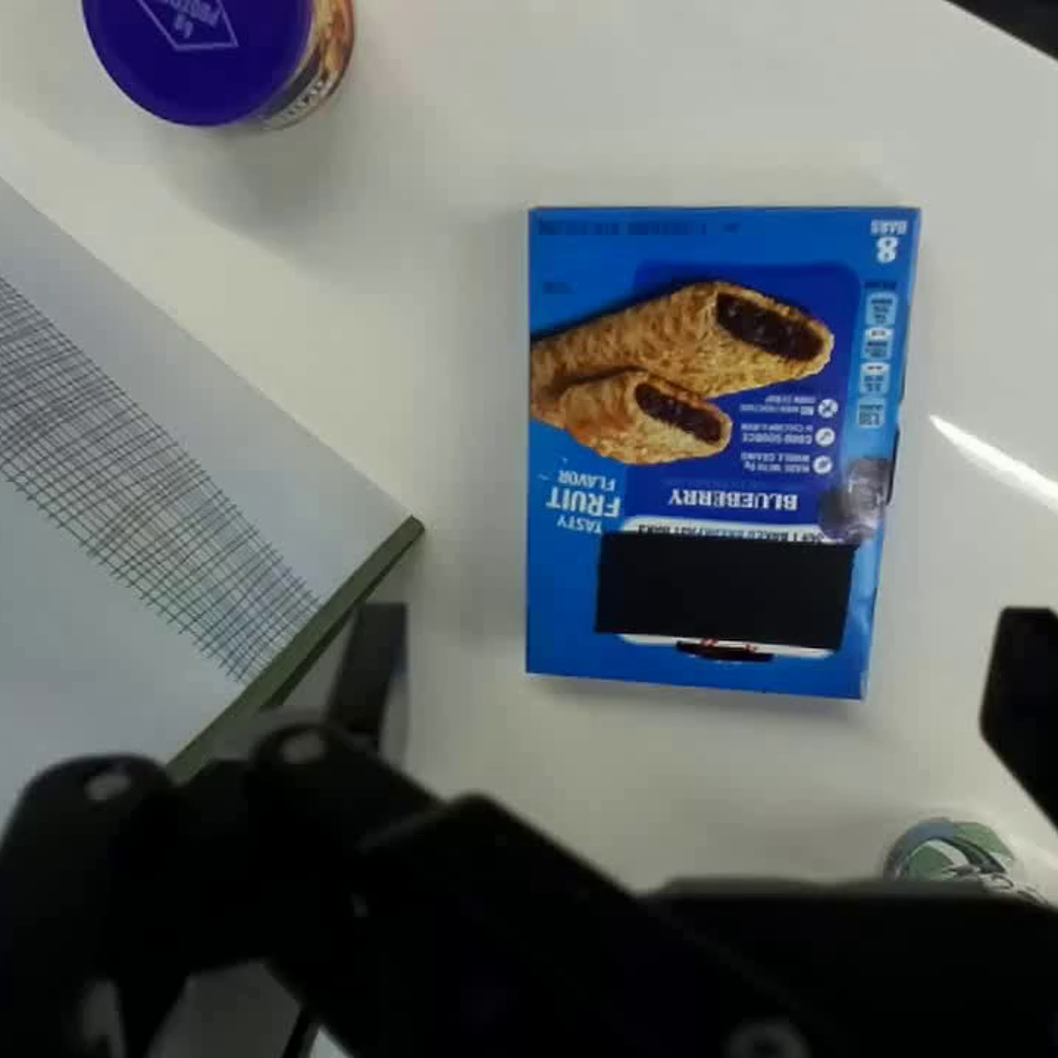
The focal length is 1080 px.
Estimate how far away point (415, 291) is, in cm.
47.1
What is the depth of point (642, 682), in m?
0.464
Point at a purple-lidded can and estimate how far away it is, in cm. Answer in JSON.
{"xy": [213, 53], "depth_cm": 39.6}
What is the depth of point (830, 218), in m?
0.394
